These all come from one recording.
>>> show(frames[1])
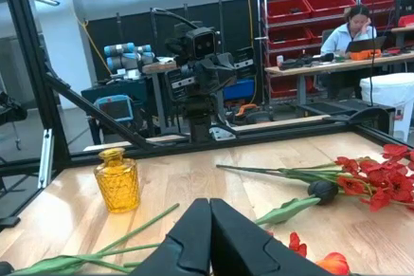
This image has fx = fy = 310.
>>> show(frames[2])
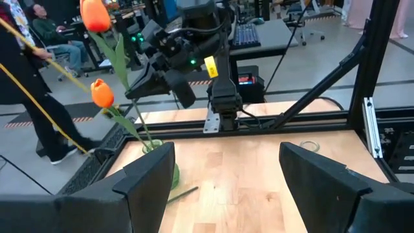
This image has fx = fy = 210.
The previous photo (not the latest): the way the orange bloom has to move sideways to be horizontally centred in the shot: left.
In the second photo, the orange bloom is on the left.
